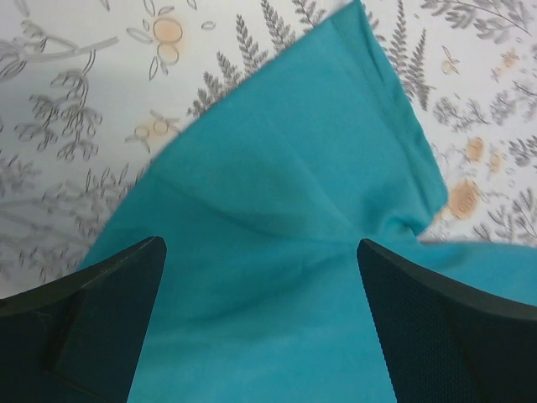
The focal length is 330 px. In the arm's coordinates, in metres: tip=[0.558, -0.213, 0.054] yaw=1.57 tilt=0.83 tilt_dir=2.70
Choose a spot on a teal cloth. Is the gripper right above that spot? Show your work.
Teal cloth: at (312, 161)
Going straight down, the gripper lands at: (236, 230)
Offset right in the picture ~ 0.045 m
Offset up in the picture ~ 0.037 m
Picture right, in the arm's axes = (cos(yaw), sin(yaw)) = (cos(1.57), sin(1.57)) = (0.001, 1.000)
Picture up, in the arm's axes = (-sin(yaw), cos(yaw)) = (-1.000, 0.001)
Move = offset right * picture right + offset up * picture up = 0.045 * (0.001, 1.000) + 0.037 * (-1.000, 0.001) = (-0.037, 0.045) m
New position = tip + move = (0.558, -0.213) + (-0.037, 0.045) = (0.521, -0.168) m
Length of the move = sqrt((-0.037)**2 + 0.045**2) = 0.058 m
Lined up (within 0.02 m)? 0.058 >= 0.02, so no
